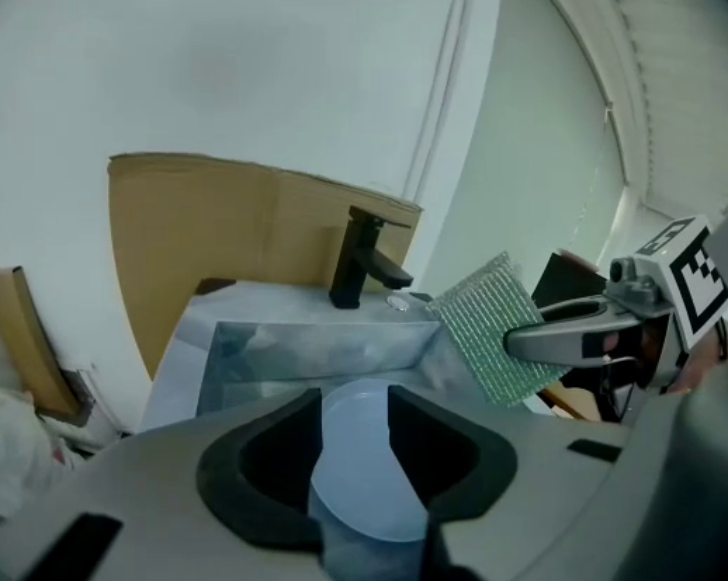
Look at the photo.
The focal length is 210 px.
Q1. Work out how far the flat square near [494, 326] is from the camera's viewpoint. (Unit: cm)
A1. Approximately 16.6 cm

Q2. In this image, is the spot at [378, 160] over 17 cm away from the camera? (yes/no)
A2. Yes

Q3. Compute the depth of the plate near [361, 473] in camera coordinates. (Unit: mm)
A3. Approximately 232 mm

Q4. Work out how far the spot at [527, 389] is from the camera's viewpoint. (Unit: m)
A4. Approximately 0.149 m

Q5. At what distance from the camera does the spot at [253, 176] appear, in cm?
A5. Approximately 29.0 cm

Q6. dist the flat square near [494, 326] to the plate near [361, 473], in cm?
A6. Approximately 25.1 cm

